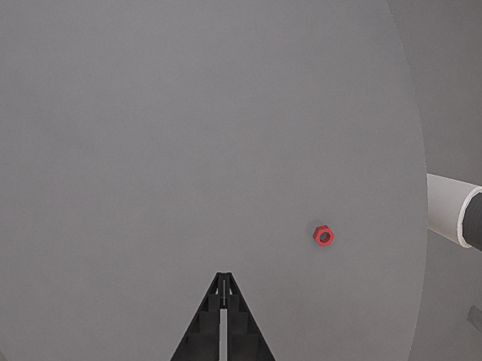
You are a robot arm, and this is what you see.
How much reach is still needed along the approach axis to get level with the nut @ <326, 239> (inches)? About 3.6 inches, forward only.
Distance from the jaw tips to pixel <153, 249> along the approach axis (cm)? Roughly 9.9 centimetres ahead of the tips.
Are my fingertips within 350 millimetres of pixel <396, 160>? Yes.
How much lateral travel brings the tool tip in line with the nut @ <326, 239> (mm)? Estimate: 107 millimetres right.
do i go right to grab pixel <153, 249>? No.
